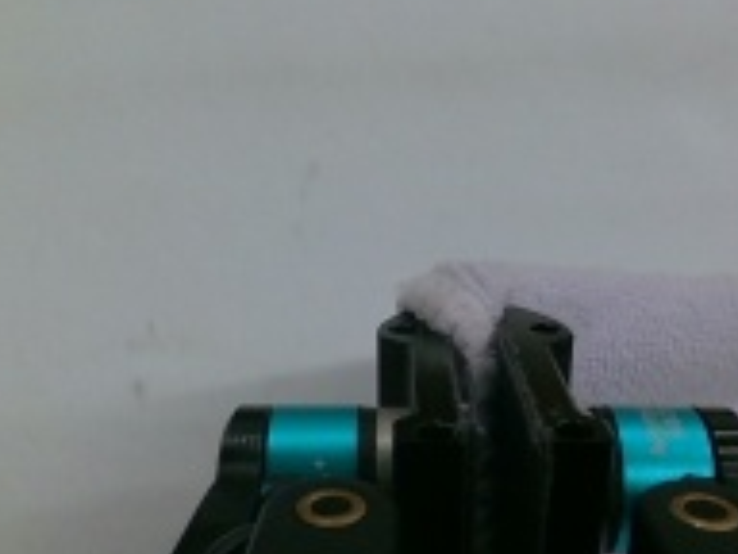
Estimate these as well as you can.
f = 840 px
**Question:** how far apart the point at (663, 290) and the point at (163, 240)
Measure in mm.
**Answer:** 97mm

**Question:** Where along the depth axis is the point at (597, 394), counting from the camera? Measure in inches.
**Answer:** 6.0in

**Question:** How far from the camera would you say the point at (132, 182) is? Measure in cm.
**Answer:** 16.5cm

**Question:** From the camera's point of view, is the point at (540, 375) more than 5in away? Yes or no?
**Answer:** No

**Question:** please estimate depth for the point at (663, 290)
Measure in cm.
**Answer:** 16.4cm

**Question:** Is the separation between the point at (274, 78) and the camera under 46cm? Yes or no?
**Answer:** Yes

